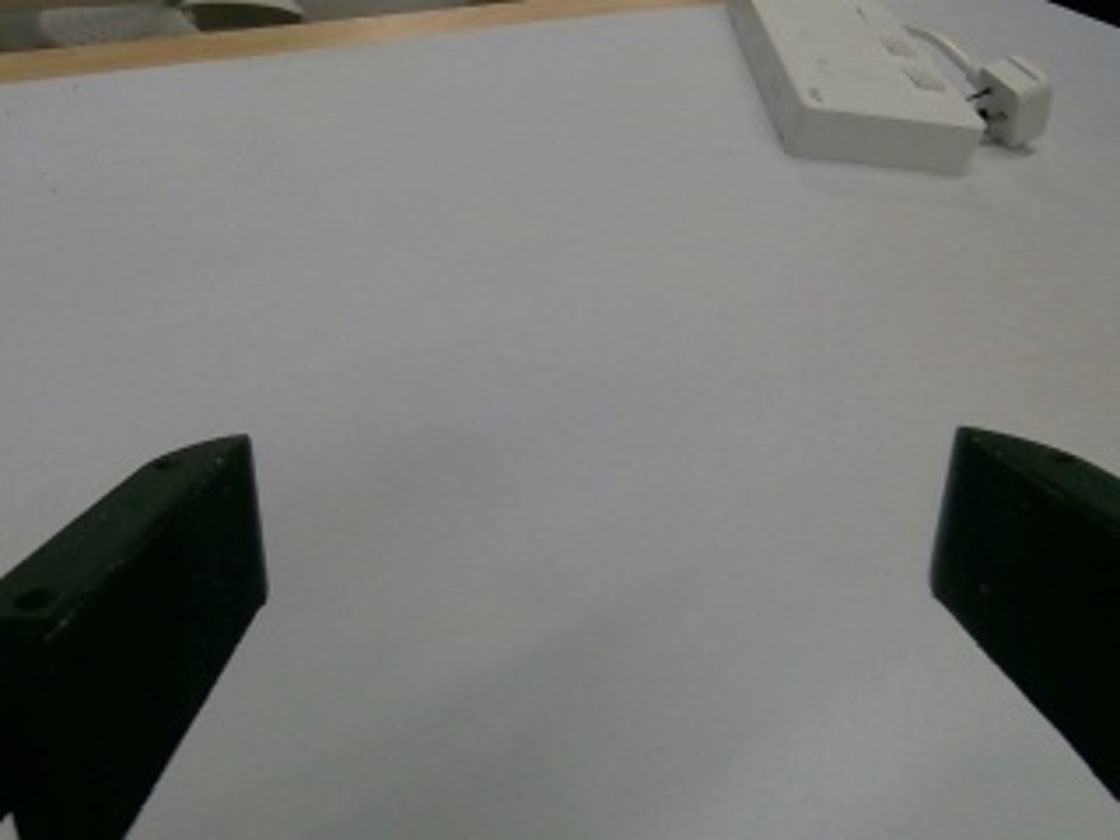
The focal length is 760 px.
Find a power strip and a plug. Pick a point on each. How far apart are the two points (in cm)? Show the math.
Power strip: at (866, 106), depth: about 34.5 cm
Plug: at (1016, 85), depth: about 36.2 cm
Difference across the image: about 8.2 cm
Depth difference = 36.2 - 34.5 = 1.7 cm
Straight-line distance = sqrt(difference across the image^2 + depth difference^2) = sqrt(8.2^2 + 1.7^2) = 8.4 cm
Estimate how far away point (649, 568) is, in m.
0.191
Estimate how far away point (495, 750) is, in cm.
15.7
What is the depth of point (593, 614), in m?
0.181
